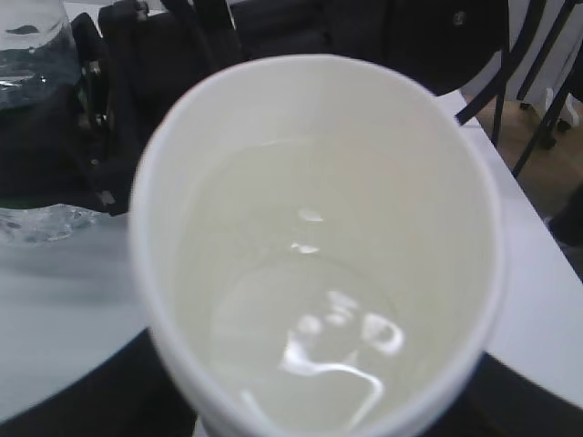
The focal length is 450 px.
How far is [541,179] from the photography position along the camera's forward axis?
1374 mm

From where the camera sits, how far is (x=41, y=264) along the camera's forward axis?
0.694ft

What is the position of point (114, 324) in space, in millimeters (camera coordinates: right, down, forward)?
(-75, 51, 191)

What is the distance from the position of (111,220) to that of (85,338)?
7.0 centimetres

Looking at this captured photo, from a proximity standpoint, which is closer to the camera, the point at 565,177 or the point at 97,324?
the point at 97,324

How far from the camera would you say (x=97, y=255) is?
0.718ft

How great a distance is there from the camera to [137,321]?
7.59 inches

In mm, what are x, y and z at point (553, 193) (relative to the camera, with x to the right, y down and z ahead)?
(768, -30, 1327)

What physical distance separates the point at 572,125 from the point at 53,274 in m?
1.763

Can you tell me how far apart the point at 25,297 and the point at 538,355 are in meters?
0.227

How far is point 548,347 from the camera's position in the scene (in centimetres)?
20.4

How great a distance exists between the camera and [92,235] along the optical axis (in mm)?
228

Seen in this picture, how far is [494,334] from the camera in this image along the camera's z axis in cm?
20.6

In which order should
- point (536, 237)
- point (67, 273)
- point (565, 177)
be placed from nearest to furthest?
point (67, 273), point (536, 237), point (565, 177)

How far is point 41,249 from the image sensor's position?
218 mm

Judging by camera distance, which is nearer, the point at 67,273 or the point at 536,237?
the point at 67,273

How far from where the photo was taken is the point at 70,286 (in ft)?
0.669

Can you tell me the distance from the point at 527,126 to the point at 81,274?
167.8 centimetres

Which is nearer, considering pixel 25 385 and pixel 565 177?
pixel 25 385

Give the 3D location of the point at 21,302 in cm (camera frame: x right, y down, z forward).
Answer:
(-11.6, 4.3, 19.5)

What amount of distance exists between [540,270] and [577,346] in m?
0.046

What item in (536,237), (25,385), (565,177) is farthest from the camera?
(565,177)
